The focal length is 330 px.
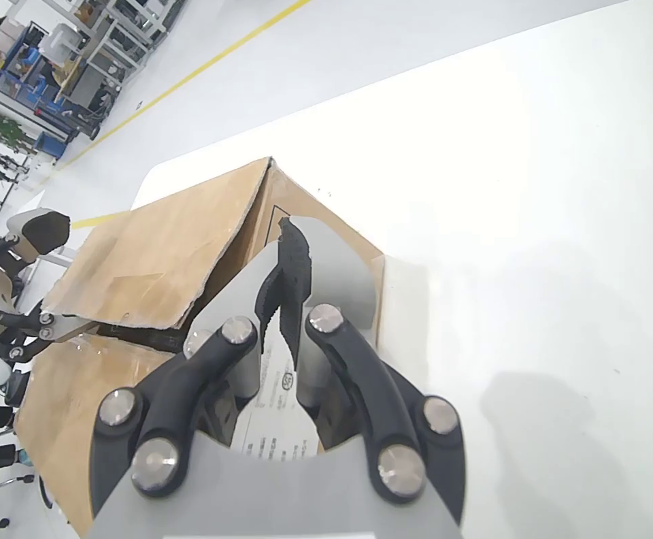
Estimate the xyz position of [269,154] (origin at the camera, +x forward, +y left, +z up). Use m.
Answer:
(0.475, 0.089, 0.172)

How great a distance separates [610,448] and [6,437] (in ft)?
9.86

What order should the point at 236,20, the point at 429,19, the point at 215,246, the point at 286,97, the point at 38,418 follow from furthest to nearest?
1. the point at 236,20
2. the point at 286,97
3. the point at 429,19
4. the point at 38,418
5. the point at 215,246

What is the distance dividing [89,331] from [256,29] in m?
2.74

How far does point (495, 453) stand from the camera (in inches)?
8.14

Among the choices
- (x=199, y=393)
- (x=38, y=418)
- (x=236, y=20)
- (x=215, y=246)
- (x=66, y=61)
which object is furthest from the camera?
(x=66, y=61)

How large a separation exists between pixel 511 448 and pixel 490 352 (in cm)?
5.6

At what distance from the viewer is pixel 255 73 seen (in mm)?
2003

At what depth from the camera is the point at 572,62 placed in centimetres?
26.5

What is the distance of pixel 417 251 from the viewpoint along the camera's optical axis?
29.1 centimetres

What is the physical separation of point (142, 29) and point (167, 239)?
17.151 ft

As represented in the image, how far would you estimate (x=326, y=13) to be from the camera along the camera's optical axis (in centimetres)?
173.9

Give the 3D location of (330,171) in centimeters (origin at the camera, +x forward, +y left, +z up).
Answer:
(39.0, -0.2, 11.7)

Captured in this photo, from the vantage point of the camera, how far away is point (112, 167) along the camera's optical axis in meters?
3.06

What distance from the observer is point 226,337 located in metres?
0.08

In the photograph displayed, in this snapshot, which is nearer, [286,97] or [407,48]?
[407,48]

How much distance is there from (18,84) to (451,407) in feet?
20.01

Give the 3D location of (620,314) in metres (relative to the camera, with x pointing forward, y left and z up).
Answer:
(0.202, -0.173, -0.027)

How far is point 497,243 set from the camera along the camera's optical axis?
25.3cm

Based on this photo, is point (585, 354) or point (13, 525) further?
point (13, 525)

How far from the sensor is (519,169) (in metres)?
0.26

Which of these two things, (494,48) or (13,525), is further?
(13,525)

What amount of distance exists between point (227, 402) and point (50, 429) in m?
0.27
